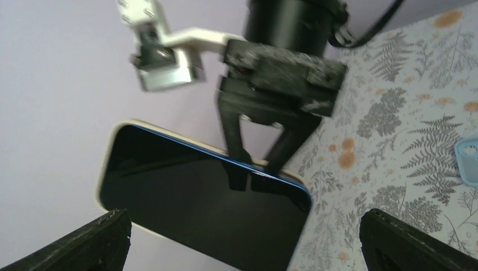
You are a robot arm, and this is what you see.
Operator: In this image, how far are the gripper's fingertips from the phone case near (467,145)? Answer in centimeters.
Robot: 44.3
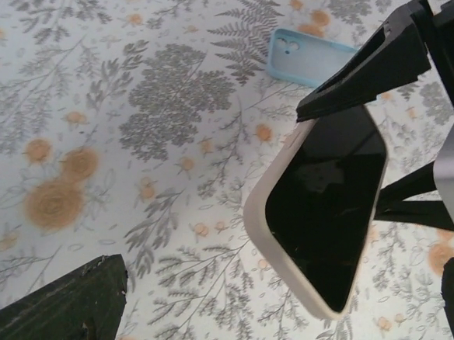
Operator: In this image, how far are the gripper's fingertips from the phone case near (308,58)? Answer in centimeters.
Robot: 38.6
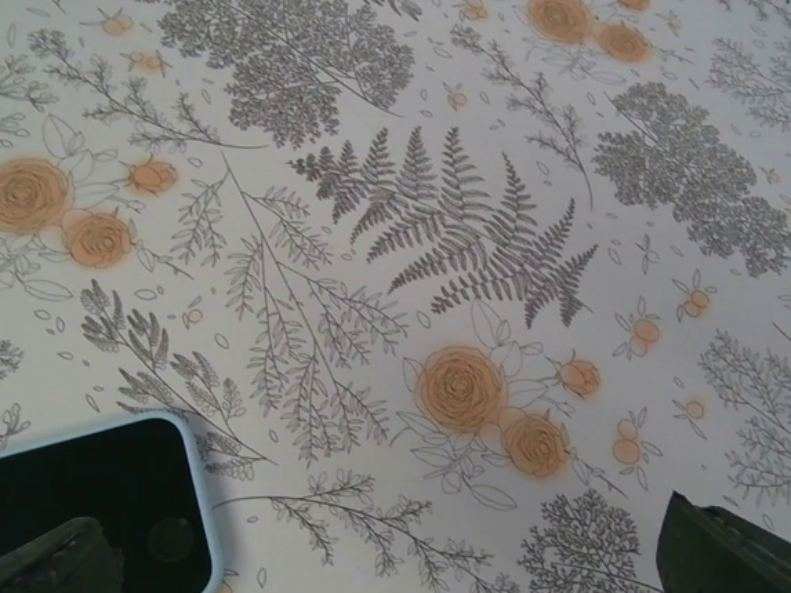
Operator: In this image, how far are the gripper's fingertips from the phone case near (177,421)? Answer in centimeters.
Robot: 16.5
